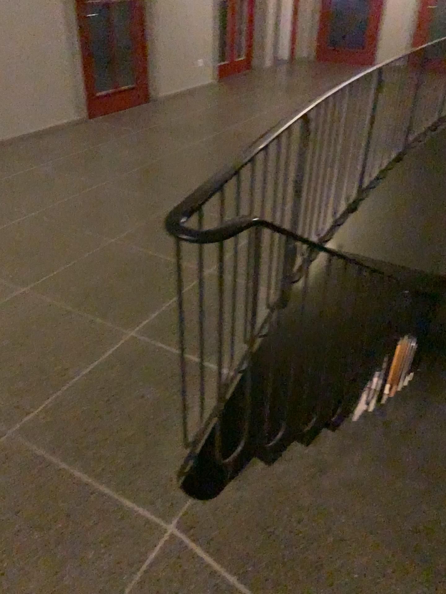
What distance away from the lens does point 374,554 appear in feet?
4.57

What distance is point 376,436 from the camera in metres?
2.41

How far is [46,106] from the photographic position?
192 inches

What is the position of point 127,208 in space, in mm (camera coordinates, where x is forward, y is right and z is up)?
(3404, -650, 564)

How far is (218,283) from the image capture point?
7.16 ft

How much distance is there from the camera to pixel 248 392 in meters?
1.85

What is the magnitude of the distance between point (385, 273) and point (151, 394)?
122cm

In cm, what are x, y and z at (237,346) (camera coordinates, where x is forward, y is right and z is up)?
(223, 7, -25)

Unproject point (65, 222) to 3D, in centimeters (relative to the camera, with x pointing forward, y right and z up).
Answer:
(320, -102, 44)

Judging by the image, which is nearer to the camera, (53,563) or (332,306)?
(53,563)

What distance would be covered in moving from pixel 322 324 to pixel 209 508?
2.40 ft

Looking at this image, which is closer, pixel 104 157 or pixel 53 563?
pixel 53 563

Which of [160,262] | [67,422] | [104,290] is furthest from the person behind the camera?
[160,262]

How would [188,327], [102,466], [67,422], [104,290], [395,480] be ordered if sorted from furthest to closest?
[104,290]
[188,327]
[395,480]
[67,422]
[102,466]

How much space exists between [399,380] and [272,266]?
5.07 ft

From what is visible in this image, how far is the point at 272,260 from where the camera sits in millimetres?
2236

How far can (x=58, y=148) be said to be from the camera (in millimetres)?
4535

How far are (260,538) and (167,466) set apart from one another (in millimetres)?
382

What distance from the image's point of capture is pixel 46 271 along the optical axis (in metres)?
2.67

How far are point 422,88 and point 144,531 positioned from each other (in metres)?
4.25

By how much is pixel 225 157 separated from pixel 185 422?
3043 mm

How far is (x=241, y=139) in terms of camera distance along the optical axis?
4828 mm

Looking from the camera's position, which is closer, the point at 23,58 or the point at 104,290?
the point at 104,290
